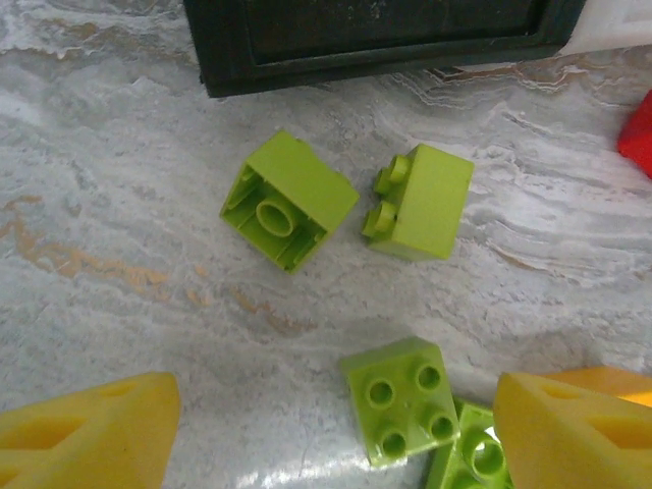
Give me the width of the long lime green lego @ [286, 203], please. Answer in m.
0.031 m
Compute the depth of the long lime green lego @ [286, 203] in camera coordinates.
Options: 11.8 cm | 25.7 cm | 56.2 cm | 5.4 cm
11.8 cm
